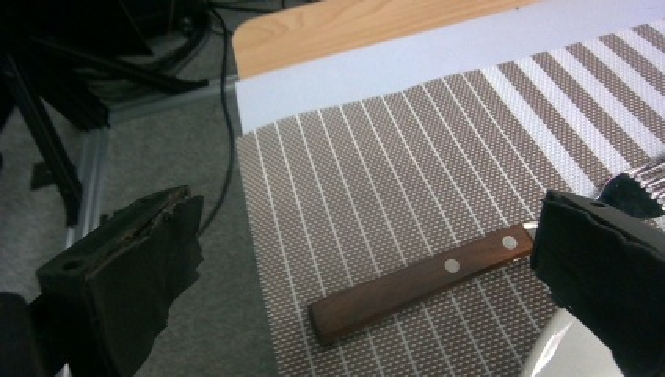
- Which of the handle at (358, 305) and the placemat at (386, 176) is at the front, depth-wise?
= handle
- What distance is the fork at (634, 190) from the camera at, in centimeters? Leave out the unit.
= 15.0
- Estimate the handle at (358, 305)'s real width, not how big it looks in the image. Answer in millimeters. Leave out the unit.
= 13
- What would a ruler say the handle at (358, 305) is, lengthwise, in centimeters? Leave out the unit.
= 9.8
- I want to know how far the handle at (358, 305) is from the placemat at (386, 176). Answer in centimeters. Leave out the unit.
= 6.5
